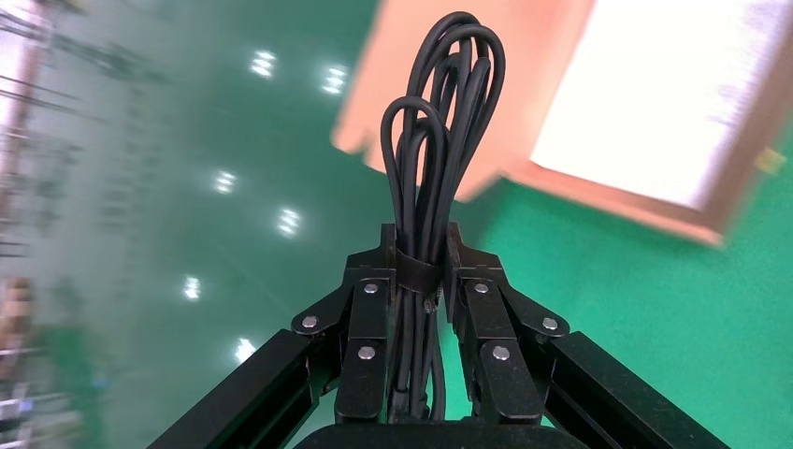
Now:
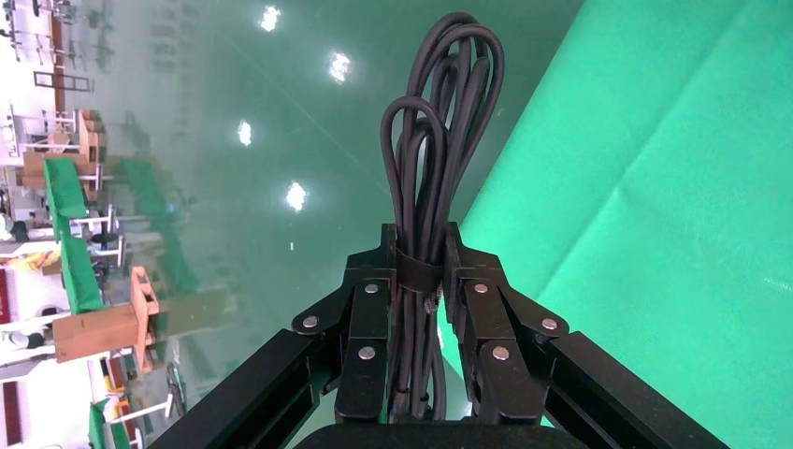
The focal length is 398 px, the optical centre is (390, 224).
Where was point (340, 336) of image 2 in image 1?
on the gripper
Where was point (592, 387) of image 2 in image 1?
on the gripper
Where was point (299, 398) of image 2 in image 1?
on the gripper
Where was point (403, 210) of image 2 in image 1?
on the gripper
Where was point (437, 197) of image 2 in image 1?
on the gripper
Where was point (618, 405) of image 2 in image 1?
on the gripper
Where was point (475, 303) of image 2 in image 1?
on the gripper
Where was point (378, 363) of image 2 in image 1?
on the gripper
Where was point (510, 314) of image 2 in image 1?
on the gripper
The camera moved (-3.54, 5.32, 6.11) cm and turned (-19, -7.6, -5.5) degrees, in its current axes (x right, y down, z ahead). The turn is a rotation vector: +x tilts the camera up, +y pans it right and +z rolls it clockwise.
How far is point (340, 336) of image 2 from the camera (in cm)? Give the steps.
In image 1: it moves with the camera, so can't triangulate
Estimated depth ≈ 10.8 cm
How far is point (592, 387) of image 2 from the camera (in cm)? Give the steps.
In image 1: it moves with the camera, so can't triangulate
Estimated depth ≈ 8.7 cm
